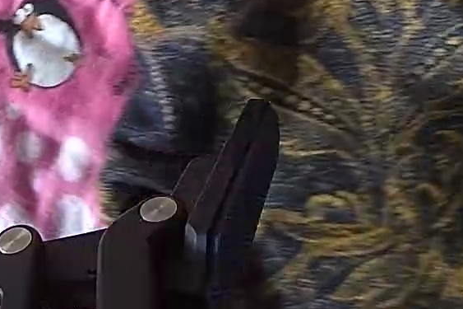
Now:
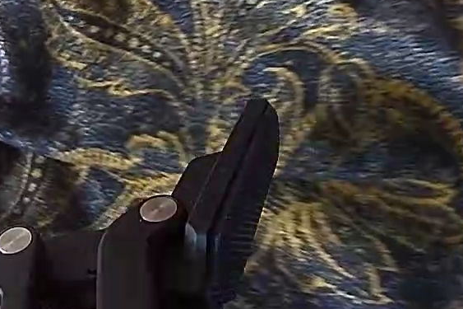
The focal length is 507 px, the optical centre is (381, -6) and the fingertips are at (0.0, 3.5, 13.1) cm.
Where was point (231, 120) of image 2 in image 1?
[405, 179]
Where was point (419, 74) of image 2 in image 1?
out of view
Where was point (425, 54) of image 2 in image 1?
out of view
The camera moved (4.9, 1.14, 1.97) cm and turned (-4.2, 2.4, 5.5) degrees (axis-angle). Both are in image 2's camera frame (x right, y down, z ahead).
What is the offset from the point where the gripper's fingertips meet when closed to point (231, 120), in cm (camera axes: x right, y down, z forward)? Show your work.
Match in image 1: (405, 179)
Lens distortion: noticeable, but triangulation still works here
With the camera's turn undone = (405, 179) rotated by (4.2, -2.4, -5.5) degrees = (399, 136)
Disparity in x = 399 − 231 = 168 px
Pixels from centre = 399 − 381 = 18 px
Depth = (focal length × move right − pixels from centre × move ahead) ÷ disparity = (507 × 4.9 − 18 × 1.97) ÷ 168 = (2484.3 − 35.46) ÷ 168 = 2448.84 ÷ 168 = 14.6 cm
Right of the camera ≈ -4.5 cm
Down from the camera ≈ 3.8 cm
Offset = (right, down, depth) − fingertips = (-4.5, 3.8, 14.6) − (0.0, 3.5, 13.1) = (-4.5, 0.3, 1.5) cm
Between the fingers? maybe
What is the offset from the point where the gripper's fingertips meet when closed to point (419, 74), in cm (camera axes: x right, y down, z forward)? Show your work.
Match in image 1: out of view, so can't triangulate
Estimated depth ≈ 14.9 cm
Right of the camera = (x − centre x) × depth ÷ focal length = (419 − 381) × 14.9 ÷ 507 = 1.1 cm
Down from the camera = (y − centre y) × depth ÷ focal length = (74 − (-6)) × 14.9 ÷ 507 = 2.4 cm
Offset = (right, down, depth) − fingertips = (1.1, 2.4, 14.9) − (0.0, 3.5, 13.1) = (1.1, -1.1, 1.8) cm
Between the fingers? no
